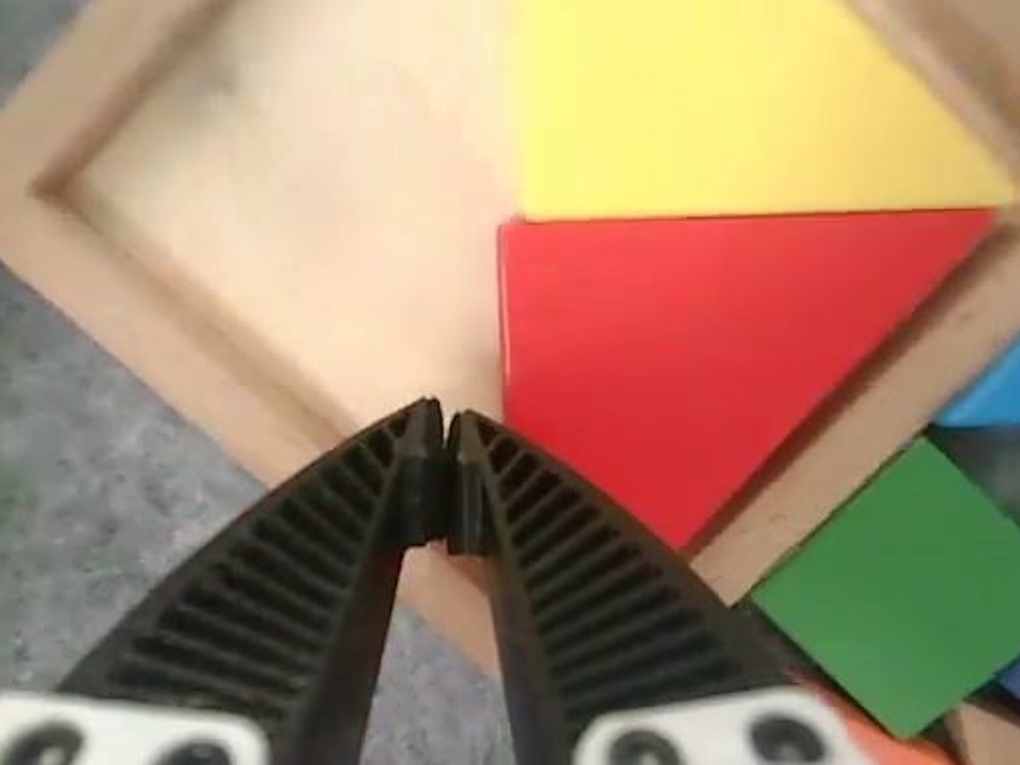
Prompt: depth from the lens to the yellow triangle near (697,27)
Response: Approximately 12.4 cm.

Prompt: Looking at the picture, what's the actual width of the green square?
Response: The green square: about 3.6 cm.

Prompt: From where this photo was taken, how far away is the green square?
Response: 13.9 cm.

